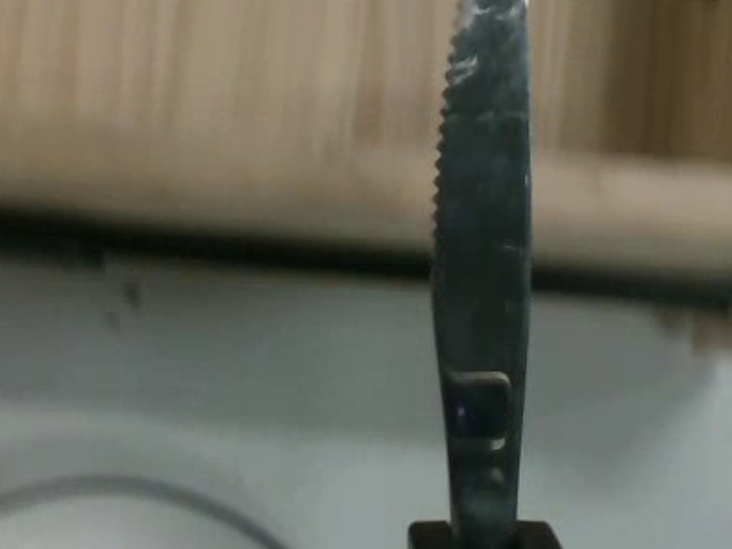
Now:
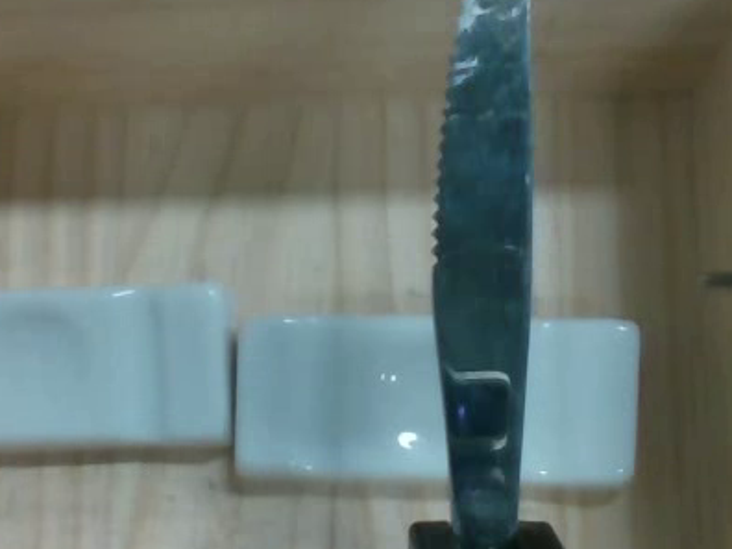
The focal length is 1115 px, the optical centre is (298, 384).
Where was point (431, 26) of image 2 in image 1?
out of view
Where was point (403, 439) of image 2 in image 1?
out of view
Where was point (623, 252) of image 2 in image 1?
out of view
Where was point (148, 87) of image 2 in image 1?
out of view
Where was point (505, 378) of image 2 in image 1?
moved
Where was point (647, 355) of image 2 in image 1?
out of view
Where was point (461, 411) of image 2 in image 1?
moved
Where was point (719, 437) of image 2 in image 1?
out of view
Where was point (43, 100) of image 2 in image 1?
out of view
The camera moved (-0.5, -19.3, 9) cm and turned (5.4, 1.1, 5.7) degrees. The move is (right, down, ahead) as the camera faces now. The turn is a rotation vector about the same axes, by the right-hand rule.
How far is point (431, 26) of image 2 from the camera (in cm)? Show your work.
In image 1: out of view, so can't triangulate
Depth ≈ 29.6 cm
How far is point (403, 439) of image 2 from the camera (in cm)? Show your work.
In image 1: out of view, so can't triangulate
Depth ≈ 29.9 cm
